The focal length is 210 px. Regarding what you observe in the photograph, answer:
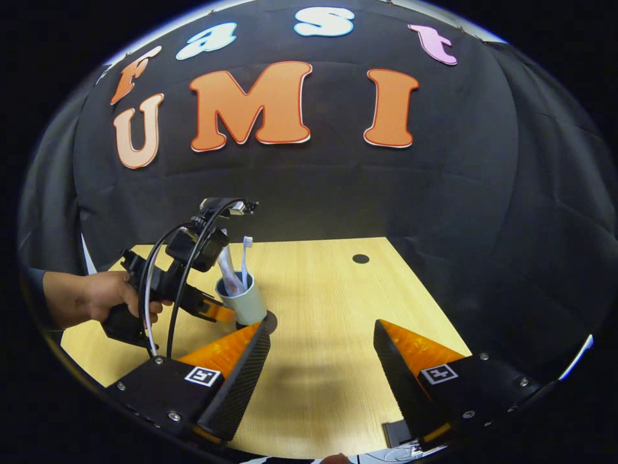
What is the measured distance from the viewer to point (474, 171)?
51.8 cm

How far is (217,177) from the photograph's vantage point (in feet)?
2.000

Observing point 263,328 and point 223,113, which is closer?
point 263,328

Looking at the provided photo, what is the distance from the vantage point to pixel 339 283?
1.886ft

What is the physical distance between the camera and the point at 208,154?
55.6cm

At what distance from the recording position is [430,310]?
0.439m

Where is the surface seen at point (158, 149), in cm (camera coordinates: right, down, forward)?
(-52.3, -32.6, 51.9)

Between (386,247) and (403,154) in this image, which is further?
(386,247)

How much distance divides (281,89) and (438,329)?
823 millimetres

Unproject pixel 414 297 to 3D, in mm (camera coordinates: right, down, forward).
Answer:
(294, 206, 495)

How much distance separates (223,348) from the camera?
0.321 feet

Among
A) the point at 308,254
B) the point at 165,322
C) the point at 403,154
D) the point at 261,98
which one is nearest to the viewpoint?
the point at 165,322

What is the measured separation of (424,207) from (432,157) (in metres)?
0.227

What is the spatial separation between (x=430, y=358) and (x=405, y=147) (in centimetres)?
65.8

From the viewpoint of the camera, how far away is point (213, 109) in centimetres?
46.3

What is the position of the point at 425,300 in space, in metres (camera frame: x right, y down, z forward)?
(0.321, 0.215, 0.479)

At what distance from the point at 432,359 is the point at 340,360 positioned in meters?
0.339

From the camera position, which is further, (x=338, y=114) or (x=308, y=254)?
(x=308, y=254)

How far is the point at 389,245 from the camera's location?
2.548 feet

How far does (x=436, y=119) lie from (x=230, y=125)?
64.2cm

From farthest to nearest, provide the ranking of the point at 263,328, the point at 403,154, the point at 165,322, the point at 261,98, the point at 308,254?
the point at 308,254 > the point at 403,154 > the point at 261,98 > the point at 165,322 > the point at 263,328

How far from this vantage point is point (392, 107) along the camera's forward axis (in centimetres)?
47.0

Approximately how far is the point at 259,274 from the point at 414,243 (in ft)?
2.125
